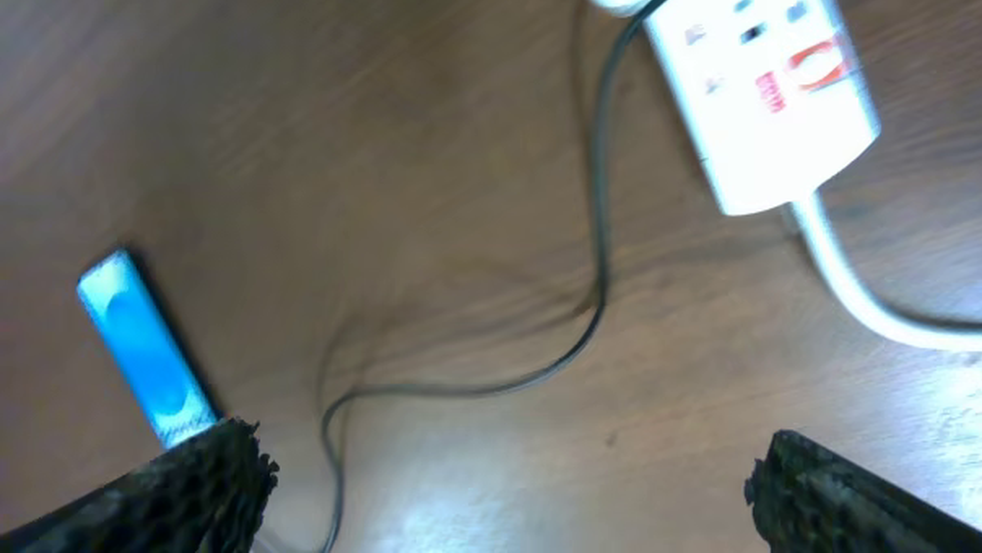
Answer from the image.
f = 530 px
In gripper coordinates, the vertical delta from the gripper's pointing axis to the white adapter at <753, 46> is 6.1 cm up.
The forward offset of the white adapter at <753, 46> from the gripper's fingertips along the approach axis is 16.7 cm.
To line the gripper up with the white adapter at <753, 46>, it needs to move 9.9 cm to the right.
